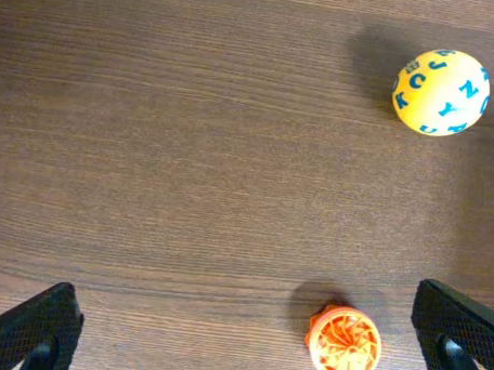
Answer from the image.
Depth-wise, along the approach, the yellow ball lies in front of the fingers by 176 mm.
With respect to the fingers, the orange toy is located on the right.
On the wrist cam picture, the yellow ball is away from where the fingers aim, vertically, by 15 mm up.
